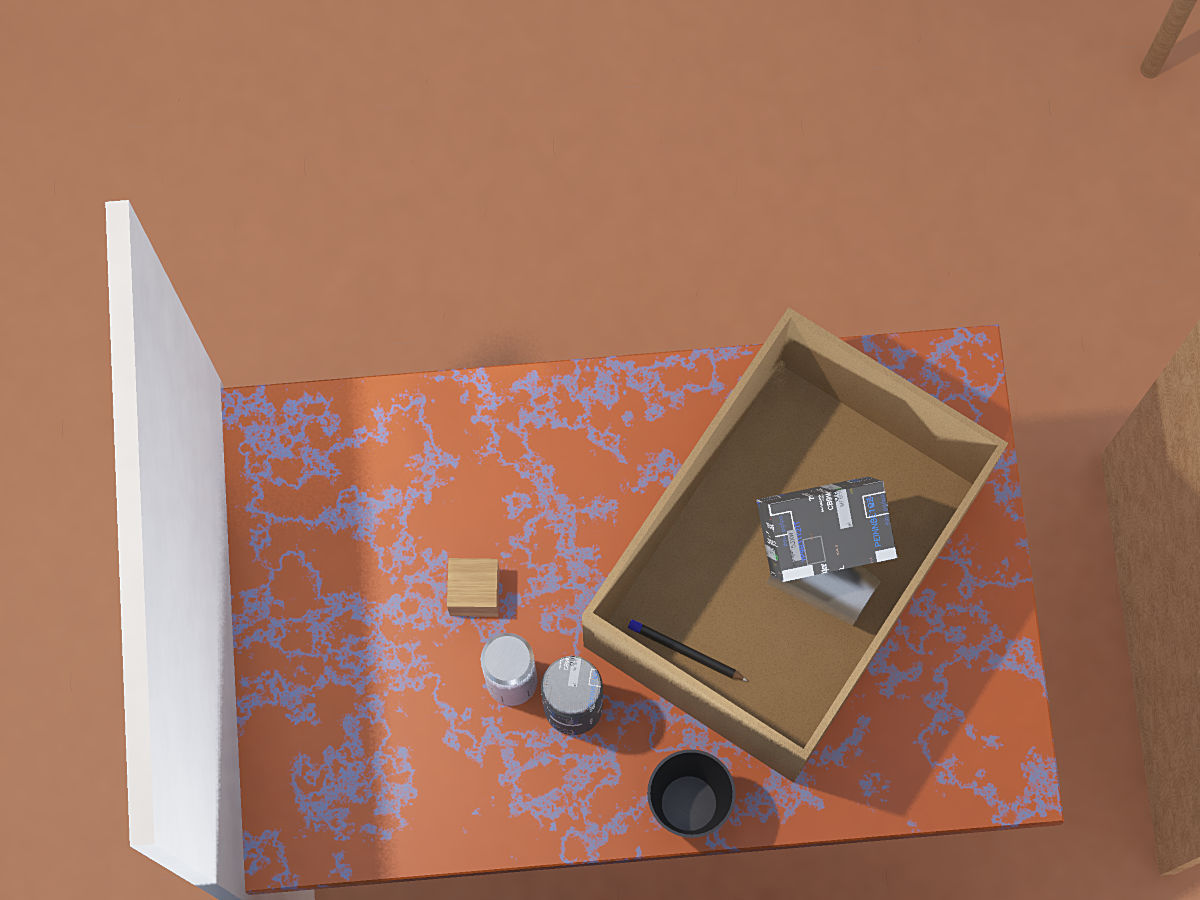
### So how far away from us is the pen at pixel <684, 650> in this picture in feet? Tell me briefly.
Around 8.8 ft.

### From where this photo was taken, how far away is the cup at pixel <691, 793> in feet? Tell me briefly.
8.7 ft or so.

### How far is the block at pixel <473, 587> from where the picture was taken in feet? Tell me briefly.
8.7 ft from the camera.

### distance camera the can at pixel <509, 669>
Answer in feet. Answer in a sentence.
It's roughly 8.4 ft from the lens.

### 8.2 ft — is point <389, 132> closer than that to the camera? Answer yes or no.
No

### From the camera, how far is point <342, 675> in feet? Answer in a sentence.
Point <342, 675> sits about 8.8 ft away.

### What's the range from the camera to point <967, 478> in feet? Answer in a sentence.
It's roughly 8.9 ft from the lens.

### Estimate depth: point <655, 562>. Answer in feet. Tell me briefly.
About 8.9 ft from the camera.

